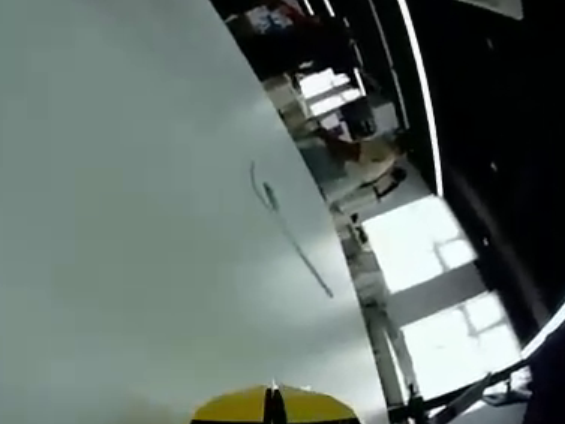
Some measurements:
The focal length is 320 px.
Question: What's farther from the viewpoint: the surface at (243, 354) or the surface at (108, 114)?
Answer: The surface at (243, 354)

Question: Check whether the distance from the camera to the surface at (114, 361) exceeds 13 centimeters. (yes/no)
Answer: No

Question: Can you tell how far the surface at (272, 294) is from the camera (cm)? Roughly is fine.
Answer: Roughly 27 centimeters

